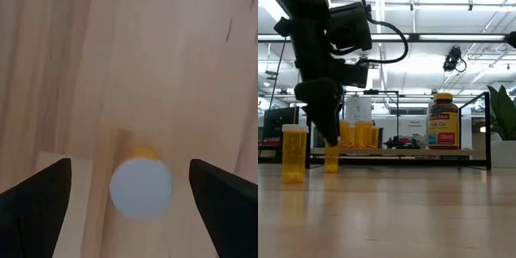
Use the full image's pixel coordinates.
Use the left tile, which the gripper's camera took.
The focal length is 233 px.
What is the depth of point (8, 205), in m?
0.062
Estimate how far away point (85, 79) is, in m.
0.162
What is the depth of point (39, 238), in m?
0.069
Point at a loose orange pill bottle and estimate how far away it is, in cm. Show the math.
Location: (142, 188)
Opposite edges: (110, 181), (172, 181)
Size in pixels = 172 - 110 = 62 px
Physical size ≈ 2.7 cm
Distance from the camera = focal length * physical size / size in pixels = 233 * 2.7 / 62 = 10.1 cm
